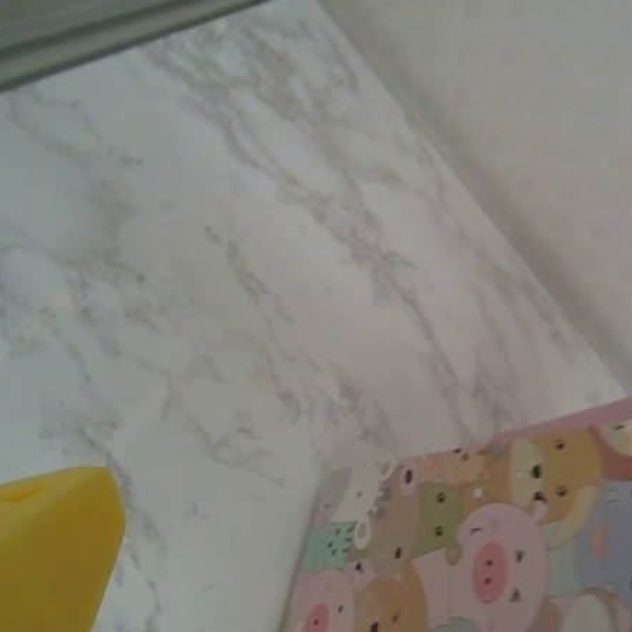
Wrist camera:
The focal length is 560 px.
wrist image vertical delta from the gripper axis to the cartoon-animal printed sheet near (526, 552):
0.129 m down
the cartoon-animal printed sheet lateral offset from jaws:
0.052 m to the right
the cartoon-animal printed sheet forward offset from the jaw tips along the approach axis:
0.095 m
